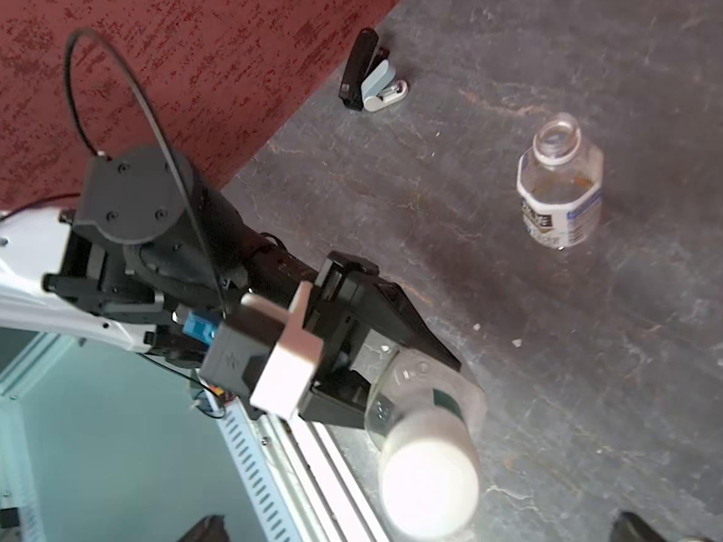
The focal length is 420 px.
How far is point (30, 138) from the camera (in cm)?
55.0
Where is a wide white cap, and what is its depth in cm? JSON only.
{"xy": [427, 459], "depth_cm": 15.4}
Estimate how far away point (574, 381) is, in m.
0.43
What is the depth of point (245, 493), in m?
0.53
